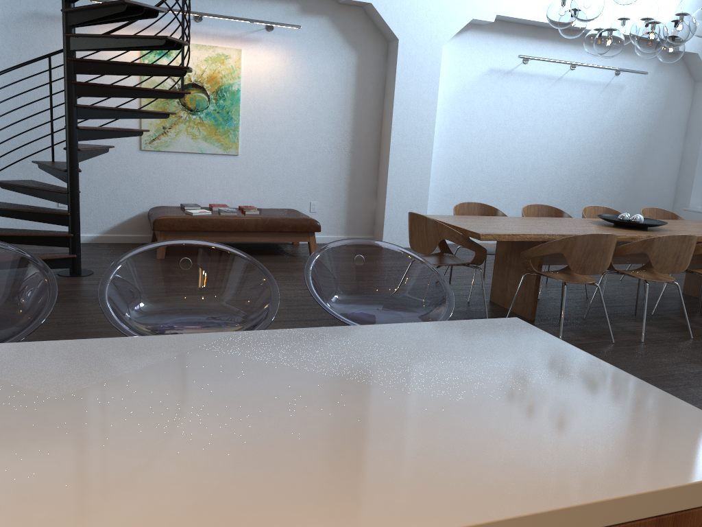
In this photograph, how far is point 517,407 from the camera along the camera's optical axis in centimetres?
128

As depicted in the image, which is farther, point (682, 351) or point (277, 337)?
point (682, 351)

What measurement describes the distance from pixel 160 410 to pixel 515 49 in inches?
321

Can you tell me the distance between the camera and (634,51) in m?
8.89

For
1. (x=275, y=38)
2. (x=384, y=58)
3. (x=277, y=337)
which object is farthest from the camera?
(x=384, y=58)

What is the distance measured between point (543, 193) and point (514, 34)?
7.40 feet

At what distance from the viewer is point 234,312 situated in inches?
78.0

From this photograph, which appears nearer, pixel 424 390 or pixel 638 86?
pixel 424 390

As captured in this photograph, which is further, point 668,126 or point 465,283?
point 668,126

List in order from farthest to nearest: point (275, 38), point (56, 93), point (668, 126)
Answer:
point (668, 126) → point (275, 38) → point (56, 93)

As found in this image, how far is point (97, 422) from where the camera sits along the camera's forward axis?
109 cm

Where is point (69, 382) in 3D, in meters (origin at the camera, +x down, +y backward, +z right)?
(0.24, -1.25, -0.58)

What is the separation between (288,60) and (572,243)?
14.2ft

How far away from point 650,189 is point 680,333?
5358mm

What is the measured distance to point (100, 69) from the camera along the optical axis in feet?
16.8

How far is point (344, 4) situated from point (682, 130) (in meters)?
5.83

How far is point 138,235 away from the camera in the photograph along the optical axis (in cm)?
703

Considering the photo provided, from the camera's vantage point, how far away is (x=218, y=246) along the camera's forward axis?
6.70 feet

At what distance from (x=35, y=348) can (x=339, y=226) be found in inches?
256

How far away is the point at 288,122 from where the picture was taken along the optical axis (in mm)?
7350

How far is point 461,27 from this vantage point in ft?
24.7

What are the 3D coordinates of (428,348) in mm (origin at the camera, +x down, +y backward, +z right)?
(223, -1603, 203)

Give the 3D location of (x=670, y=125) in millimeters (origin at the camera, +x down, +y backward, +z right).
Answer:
(-2134, -9437, 4965)
